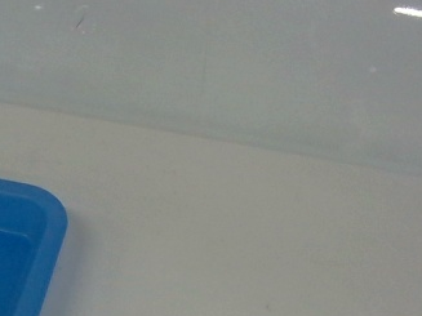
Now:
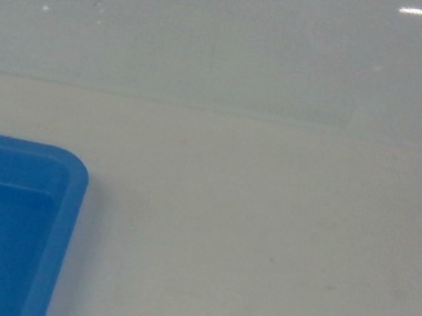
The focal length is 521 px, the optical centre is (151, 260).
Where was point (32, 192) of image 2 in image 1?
[8, 234]
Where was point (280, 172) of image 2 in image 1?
[277, 203]
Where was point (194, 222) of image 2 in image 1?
[184, 263]
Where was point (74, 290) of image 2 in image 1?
out of view
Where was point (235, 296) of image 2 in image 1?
out of view
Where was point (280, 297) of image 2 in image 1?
out of view
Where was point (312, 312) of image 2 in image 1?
out of view
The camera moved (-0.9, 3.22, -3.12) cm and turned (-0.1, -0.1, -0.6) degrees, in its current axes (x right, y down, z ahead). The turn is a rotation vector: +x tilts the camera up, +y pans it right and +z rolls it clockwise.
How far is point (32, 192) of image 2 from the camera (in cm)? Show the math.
Same point in image 1: (8, 234)
Lens distortion: small
Without the rotation = (8, 234) rotated by (0.1, 0.1, 0.6) degrees = (9, 232)
Parallax in y = 232 − 192 = 40 px
Pixels from centre = 232 − 260 = -28 px
Depth = (focal length × move down − pixels from centre × move ahead) ÷ parallax = (521 × 3.22 − (-28) × (-3.12)) ÷ 40 = (1677.62 − 87.36) ÷ 40 = 1590.26 ÷ 40 = 39.8 cm
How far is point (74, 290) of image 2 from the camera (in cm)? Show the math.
Same point in image 1: out of view, so can't triangulate
Depth by eye ≈ 34.9 cm
